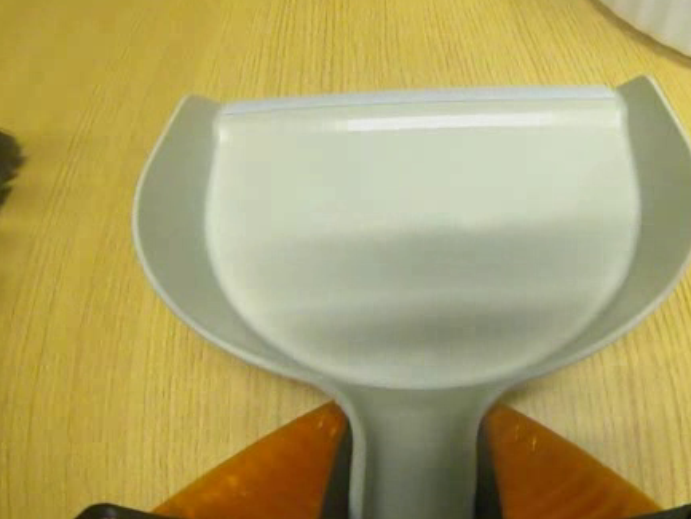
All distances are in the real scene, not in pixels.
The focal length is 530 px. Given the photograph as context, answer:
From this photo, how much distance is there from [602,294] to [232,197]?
15.0cm

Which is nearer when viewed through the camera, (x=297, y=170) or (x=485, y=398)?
(x=485, y=398)

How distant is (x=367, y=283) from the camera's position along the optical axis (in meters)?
0.185

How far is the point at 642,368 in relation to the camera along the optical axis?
0.159 m

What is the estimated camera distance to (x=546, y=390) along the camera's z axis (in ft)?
0.541

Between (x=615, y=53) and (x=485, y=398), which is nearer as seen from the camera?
(x=485, y=398)

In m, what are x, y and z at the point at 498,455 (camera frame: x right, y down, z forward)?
(0.035, 0.056, 0.114)

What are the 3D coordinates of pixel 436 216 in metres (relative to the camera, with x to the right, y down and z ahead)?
(0.034, -0.018, 0.190)

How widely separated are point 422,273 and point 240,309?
0.224 ft

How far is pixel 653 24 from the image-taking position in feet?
0.669

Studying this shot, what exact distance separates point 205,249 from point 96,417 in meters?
0.094

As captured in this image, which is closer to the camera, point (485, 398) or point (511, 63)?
point (485, 398)

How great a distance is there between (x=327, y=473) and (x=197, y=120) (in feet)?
0.537

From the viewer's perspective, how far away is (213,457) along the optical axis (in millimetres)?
172

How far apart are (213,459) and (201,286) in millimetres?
72

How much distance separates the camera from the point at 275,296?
0.187 m

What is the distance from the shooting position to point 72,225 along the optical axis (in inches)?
8.83

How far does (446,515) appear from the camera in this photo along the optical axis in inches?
4.25

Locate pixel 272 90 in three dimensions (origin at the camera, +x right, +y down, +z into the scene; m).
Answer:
(-0.039, -0.094, 0.242)

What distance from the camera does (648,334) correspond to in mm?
164

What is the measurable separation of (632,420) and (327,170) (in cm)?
15.9
